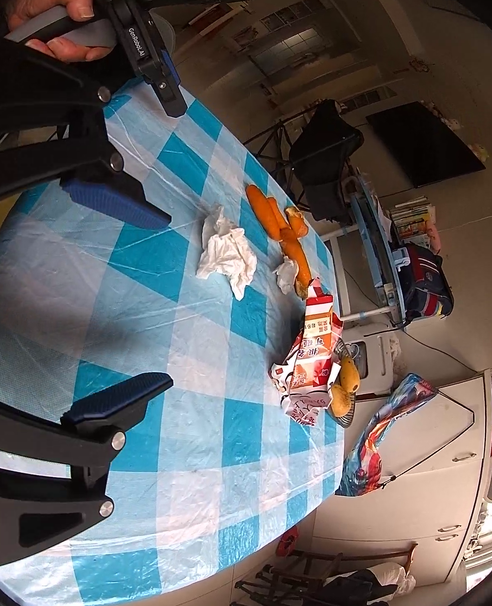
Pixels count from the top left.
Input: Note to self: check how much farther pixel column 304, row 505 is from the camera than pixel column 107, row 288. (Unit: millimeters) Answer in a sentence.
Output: Relative to pixel column 107, row 288, pixel column 304, row 505 is further back by 113 millimetres.
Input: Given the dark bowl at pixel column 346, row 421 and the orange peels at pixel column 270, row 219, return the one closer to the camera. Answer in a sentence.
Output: Of the dark bowl at pixel column 346, row 421 and the orange peels at pixel column 270, row 219, nearest the camera position is the orange peels.
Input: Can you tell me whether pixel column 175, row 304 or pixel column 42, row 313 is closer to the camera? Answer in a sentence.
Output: Out of pixel column 175, row 304 and pixel column 42, row 313, closest to the camera is pixel column 42, row 313.
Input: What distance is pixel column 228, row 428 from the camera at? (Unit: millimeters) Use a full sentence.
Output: The camera's distance to pixel column 228, row 428 comes out to 175 millimetres.
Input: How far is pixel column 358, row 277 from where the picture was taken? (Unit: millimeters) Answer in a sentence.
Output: The distance from the camera to pixel column 358, row 277 is 1524 millimetres.
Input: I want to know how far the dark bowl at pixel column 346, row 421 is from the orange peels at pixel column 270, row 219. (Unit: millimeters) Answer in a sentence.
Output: Measured in 3D, the distance from the dark bowl at pixel column 346, row 421 to the orange peels at pixel column 270, row 219 is 321 millimetres.
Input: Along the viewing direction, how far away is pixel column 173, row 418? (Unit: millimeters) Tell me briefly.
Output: The scene depth at pixel column 173, row 418 is 138 millimetres.
